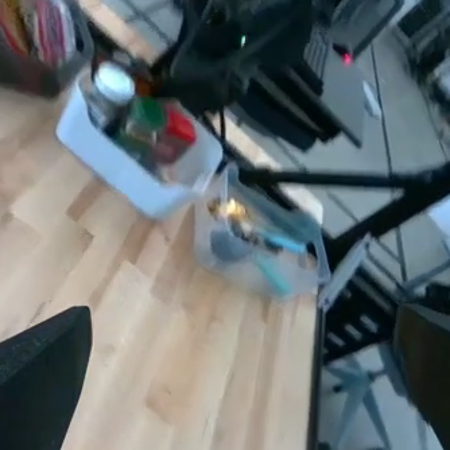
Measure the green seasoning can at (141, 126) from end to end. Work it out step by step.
Actual size ≈ 7.3 cm
Endpoints: (135, 157), (148, 98)
Apparent size = √((148 − 135)² + (157 − 98)²) = 60 px
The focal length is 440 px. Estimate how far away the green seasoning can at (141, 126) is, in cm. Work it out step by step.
Depth = focal length × actual size / apparent size = 440 × 7.3 / 60 = 53.5 cm
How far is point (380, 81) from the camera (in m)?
4.786
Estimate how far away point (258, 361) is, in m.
0.571
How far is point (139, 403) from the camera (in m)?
0.432
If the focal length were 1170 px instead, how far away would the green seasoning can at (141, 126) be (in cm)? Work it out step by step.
Depth = focal length × actual size / apparent size = 1170 × 7.3 / 60 = 142.3 cm
